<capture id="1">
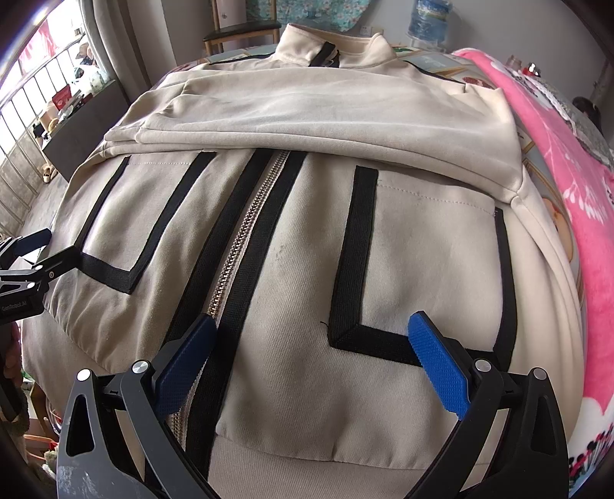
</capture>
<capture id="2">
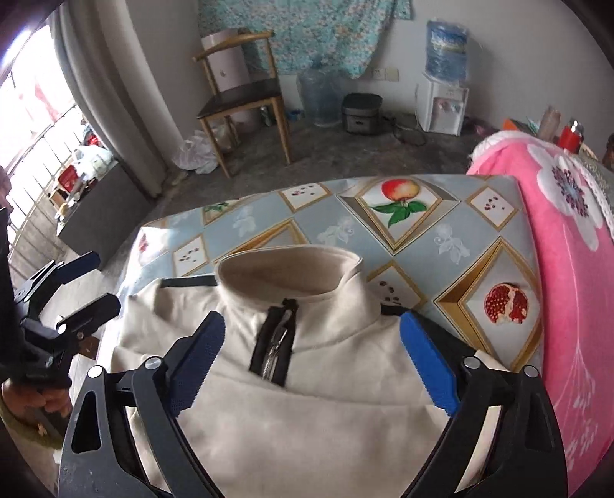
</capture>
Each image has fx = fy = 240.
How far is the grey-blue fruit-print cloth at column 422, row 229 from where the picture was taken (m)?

About 0.271m

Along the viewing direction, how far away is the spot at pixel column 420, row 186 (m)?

About 0.308m

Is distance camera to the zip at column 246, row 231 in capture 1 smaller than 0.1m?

No

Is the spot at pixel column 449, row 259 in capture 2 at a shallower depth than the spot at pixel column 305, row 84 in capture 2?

Yes

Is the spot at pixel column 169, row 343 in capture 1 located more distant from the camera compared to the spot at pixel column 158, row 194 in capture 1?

No

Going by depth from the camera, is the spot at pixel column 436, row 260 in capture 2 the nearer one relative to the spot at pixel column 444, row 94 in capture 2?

Yes

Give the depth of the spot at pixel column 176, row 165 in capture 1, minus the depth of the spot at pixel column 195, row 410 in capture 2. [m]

-0.030m

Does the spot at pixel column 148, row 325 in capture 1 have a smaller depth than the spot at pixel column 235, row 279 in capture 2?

Yes

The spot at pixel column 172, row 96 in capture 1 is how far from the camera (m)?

About 0.206m

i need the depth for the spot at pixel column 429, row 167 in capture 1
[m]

About 0.140m

